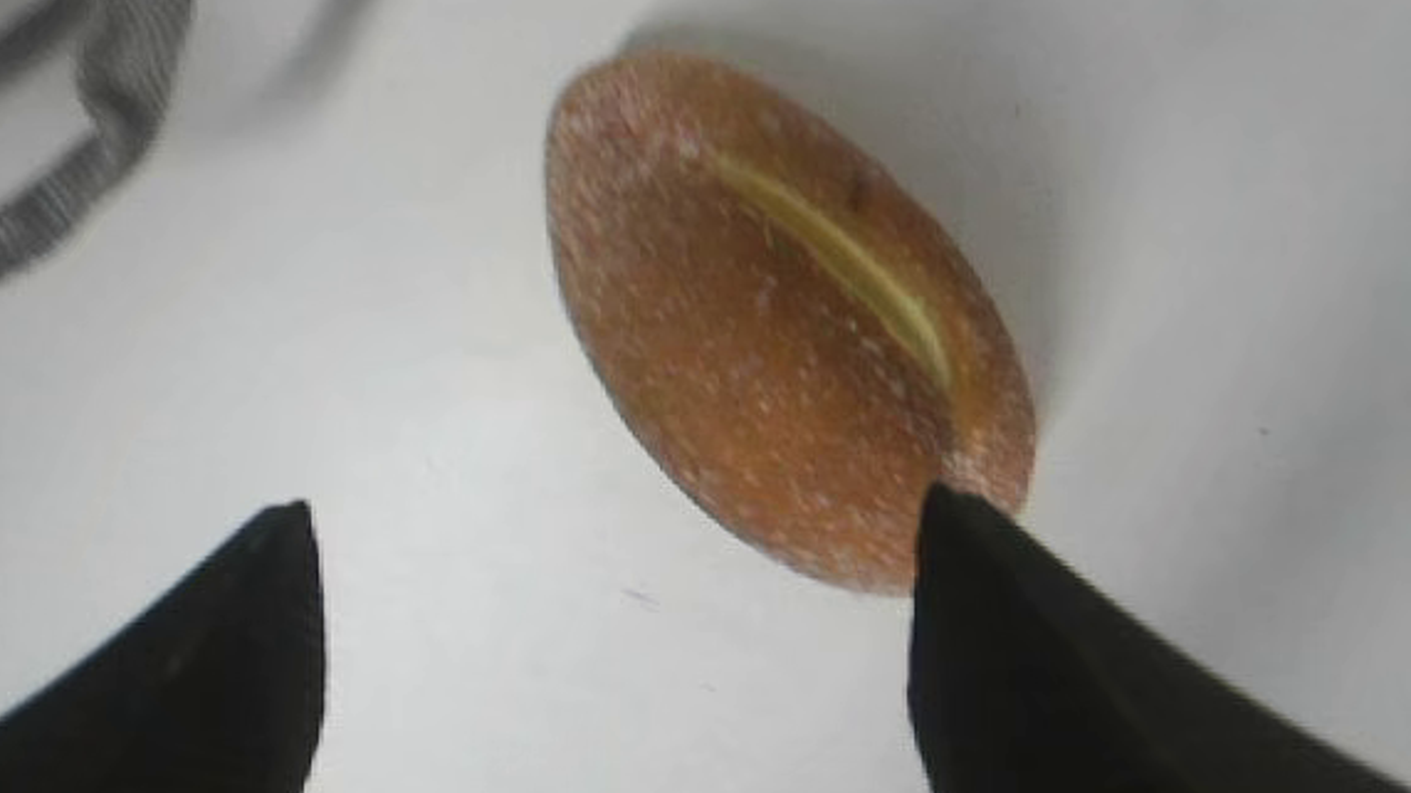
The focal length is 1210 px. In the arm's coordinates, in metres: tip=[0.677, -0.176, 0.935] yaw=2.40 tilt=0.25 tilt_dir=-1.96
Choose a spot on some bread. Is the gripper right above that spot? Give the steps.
Bread: pixel (791, 314)
Where the gripper would land: (650, 387)
Offset right in the picture ~ 0.023 m
Offset up in the picture ~ 0.014 m
Picture right, in the arm's axes = (cos(yaw), sin(yaw)) = (cos(2.40), sin(2.40)) = (-0.737, 0.675)
Picture up, in the arm's axes = (-sin(yaw), cos(yaw)) = (-0.675, -0.737)
Move = offset right * picture right + offset up * picture up = 0.023 * (-0.737, 0.675) + 0.014 * (-0.675, -0.737) = (-0.026, 0.005) m
Target = tip + move = (0.677, -0.176) + (-0.026, 0.005) = (0.651, -0.171) m
Length of the move = sqrt((-0.026)**2 + 0.005**2) = 0.026 m
Lined up (within 0.02 m)? 0.026 >= 0.02, so no
